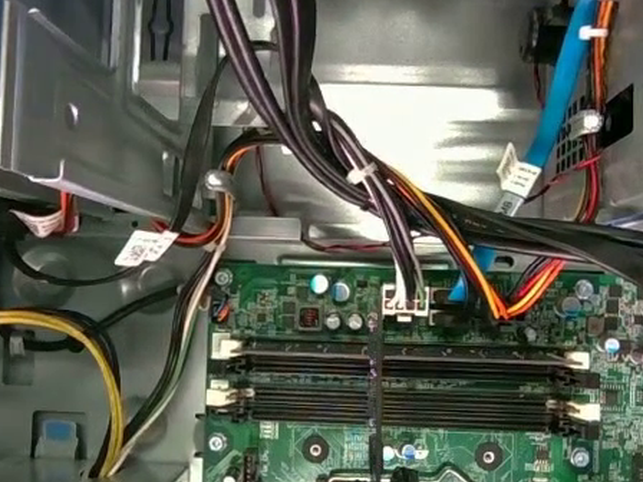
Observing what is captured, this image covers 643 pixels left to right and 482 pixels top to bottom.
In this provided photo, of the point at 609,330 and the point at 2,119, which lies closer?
the point at 2,119

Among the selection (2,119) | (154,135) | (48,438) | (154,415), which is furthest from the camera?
(48,438)

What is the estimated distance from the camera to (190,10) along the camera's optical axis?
8.63 inches

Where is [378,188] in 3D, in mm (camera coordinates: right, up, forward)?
(19, 18, 195)

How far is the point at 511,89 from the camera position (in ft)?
0.875

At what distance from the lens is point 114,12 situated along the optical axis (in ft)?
0.523

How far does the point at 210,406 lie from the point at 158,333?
4.6 cm

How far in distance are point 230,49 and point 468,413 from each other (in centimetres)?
16.9

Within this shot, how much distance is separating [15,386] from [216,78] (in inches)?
7.13

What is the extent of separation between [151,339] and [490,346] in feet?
0.503

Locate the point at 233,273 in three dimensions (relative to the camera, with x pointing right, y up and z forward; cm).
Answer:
(-3.9, -1.5, 25.4)

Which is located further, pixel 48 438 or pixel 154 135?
pixel 48 438

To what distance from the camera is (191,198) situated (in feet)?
0.635

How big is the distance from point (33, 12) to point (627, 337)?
24.1 centimetres

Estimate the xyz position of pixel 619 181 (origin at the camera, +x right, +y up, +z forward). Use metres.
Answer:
(0.095, 0.019, 0.179)

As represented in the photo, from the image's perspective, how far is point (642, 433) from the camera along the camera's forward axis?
234mm

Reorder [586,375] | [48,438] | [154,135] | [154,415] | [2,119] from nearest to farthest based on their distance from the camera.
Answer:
[2,119]
[154,135]
[586,375]
[154,415]
[48,438]

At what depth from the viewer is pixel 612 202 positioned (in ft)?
0.607

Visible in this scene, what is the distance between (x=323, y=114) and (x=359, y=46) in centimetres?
9.6

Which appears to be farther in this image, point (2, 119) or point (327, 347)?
point (327, 347)

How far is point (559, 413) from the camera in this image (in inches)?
8.92

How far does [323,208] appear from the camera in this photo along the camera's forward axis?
0.267 m

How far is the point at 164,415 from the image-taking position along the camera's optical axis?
26.1 cm
